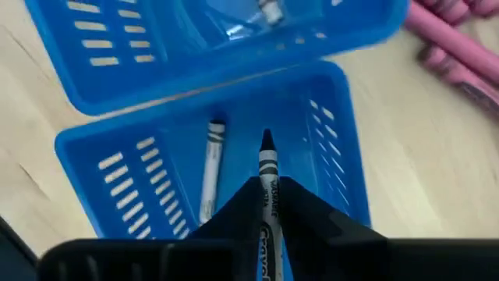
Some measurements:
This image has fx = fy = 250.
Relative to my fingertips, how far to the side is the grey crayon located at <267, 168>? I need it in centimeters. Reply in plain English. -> The lateral offset of the grey crayon located at <267, 168> from the gripper fingertips is 0.2 centimeters to the left.
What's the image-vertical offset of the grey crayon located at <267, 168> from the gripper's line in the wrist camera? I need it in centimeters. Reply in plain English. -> In tool coordinates, the vertical delta from the gripper's pointing axis to the grey crayon located at <267, 168> is 0.9 centimeters up.
